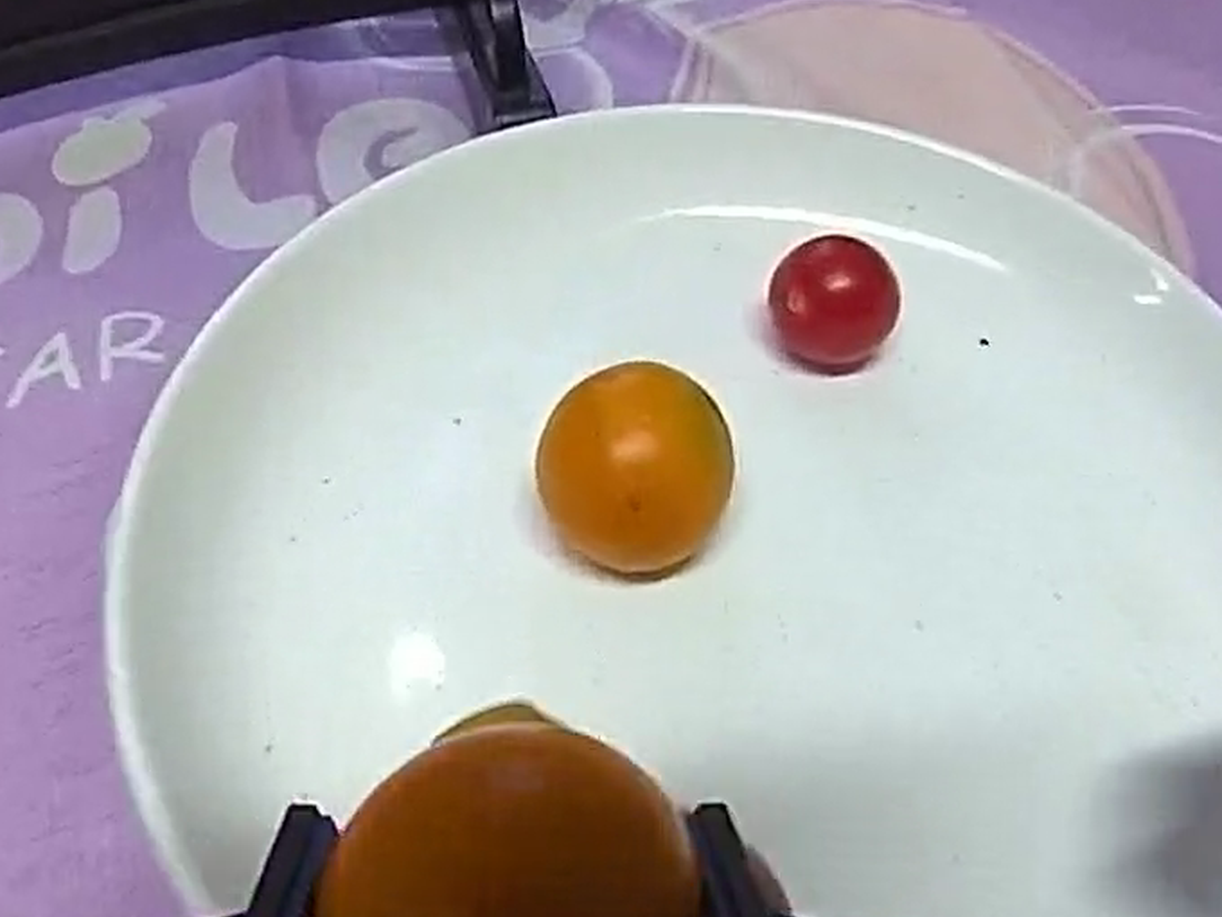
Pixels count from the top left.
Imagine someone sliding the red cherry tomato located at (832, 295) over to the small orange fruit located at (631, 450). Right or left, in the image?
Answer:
left
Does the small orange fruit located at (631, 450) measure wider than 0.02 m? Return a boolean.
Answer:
true
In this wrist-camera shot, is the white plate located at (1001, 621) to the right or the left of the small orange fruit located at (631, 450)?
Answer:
right
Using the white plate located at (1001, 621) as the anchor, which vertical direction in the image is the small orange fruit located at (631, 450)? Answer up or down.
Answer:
up
